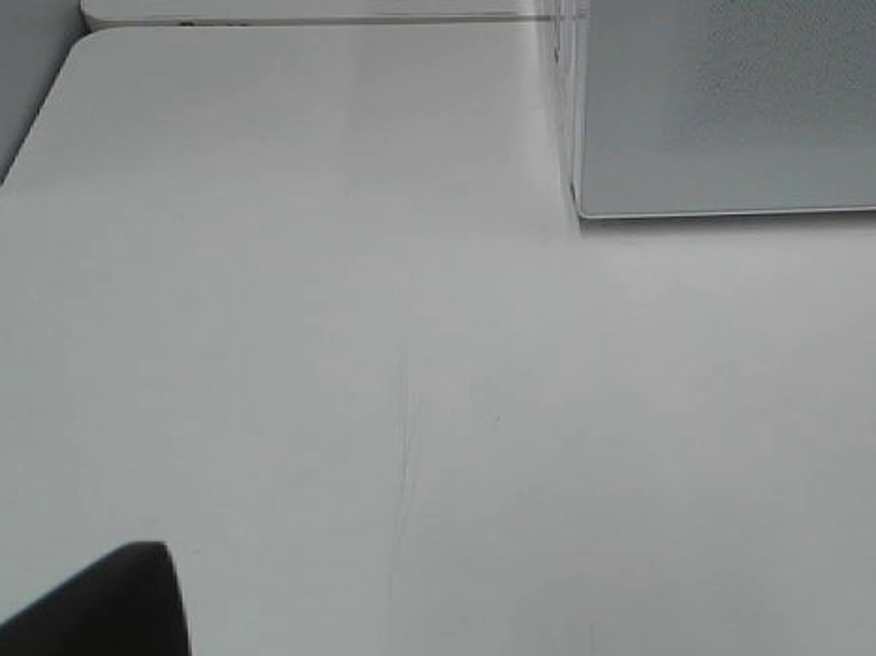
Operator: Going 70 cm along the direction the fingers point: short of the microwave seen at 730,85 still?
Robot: No
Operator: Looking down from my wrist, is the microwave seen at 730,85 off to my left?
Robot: No
